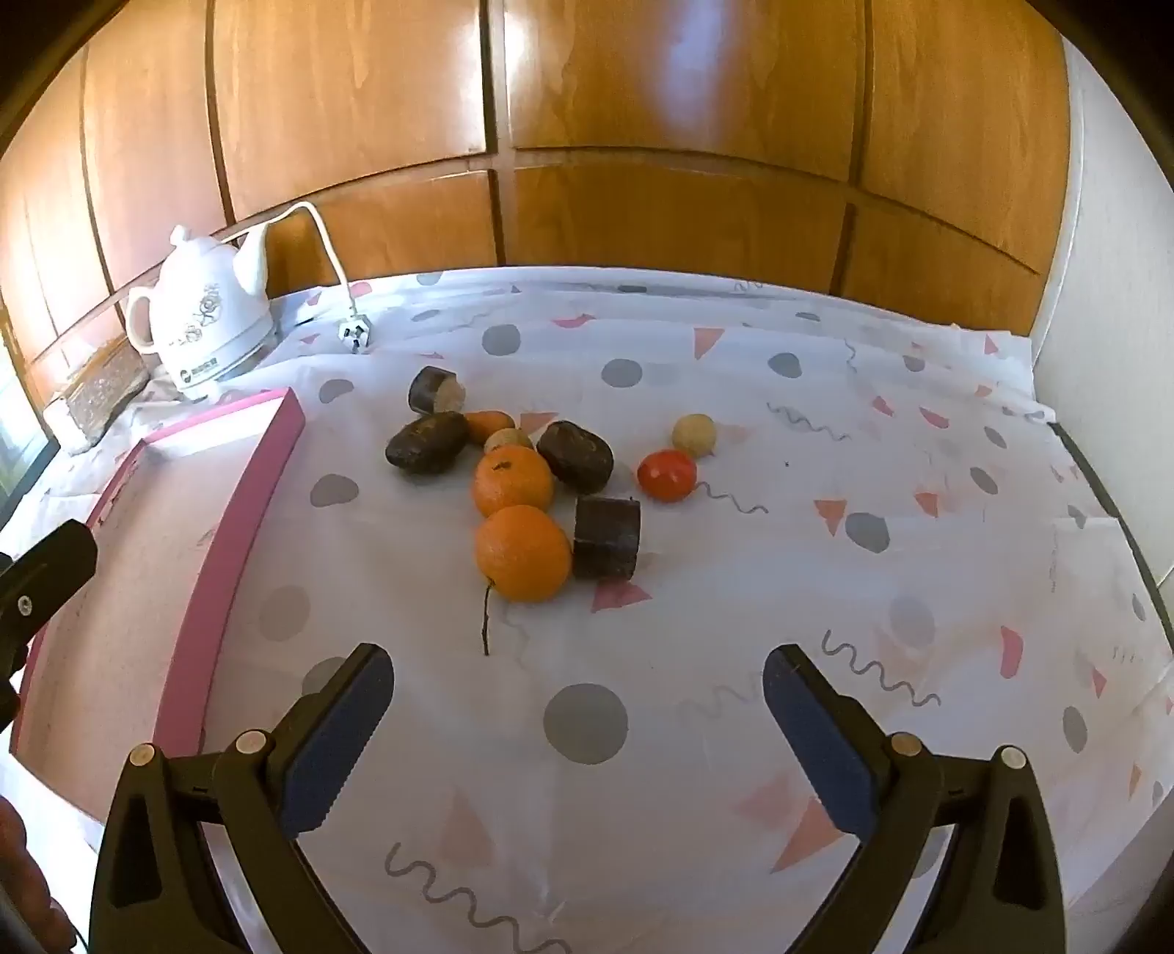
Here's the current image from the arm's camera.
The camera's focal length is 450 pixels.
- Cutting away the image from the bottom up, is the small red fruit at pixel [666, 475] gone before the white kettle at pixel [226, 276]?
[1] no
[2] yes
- 2
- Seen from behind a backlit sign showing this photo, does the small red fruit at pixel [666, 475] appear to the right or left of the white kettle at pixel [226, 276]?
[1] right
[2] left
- 2
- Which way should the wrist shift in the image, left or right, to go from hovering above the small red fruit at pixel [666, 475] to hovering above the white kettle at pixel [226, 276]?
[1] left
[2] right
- 1
